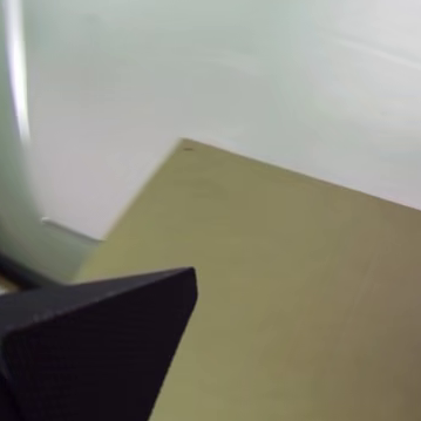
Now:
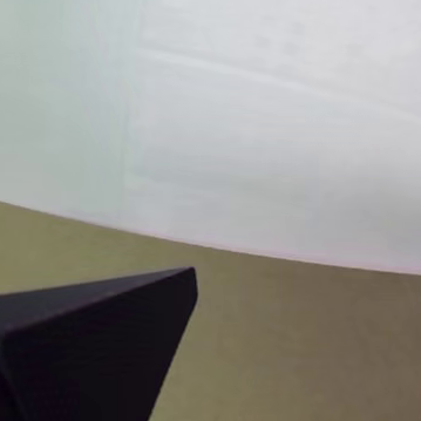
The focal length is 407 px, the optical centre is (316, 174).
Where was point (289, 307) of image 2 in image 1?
out of view
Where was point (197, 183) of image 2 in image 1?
[381, 143]
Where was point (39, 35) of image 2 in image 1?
[267, 14]
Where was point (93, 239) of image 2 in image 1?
[288, 179]
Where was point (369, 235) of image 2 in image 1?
out of view
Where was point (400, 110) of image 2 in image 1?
out of view
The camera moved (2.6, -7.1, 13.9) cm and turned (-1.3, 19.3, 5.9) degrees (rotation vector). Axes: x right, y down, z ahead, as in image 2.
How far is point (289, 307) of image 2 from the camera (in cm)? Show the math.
In image 1: out of view, so can't triangulate
Depth ≈ 47.4 cm
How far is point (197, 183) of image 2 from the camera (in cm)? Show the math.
In image 1: (381, 143)
Lens distortion: small
Corrected for the turn = (381, 143) rotated by (1.3, -19.3, -5.9) degrees = (239, 134)
Disparity in y = 134 − 183 = -49 px
Pixels from centre = 134 − 174 = -40 px
Depth = (focal length × move down − pixels from centre × move ahead) ÷ disparity = (407 × (-7.1) − (-40) × 13.9) ÷ (-49) = (-2889.7 − (-556)) ÷ (-49) = -2333.7 ÷ (-49) = 47.6 cm
